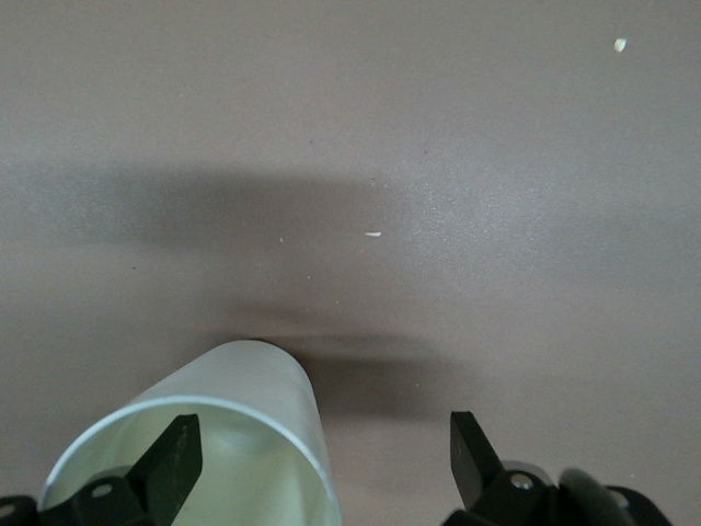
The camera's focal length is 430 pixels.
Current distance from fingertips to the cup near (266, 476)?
~4.2 centimetres
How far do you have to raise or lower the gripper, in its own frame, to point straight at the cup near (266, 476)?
down by 3.1 centimetres
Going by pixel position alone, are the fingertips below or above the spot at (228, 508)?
above
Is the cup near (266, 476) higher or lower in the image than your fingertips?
lower
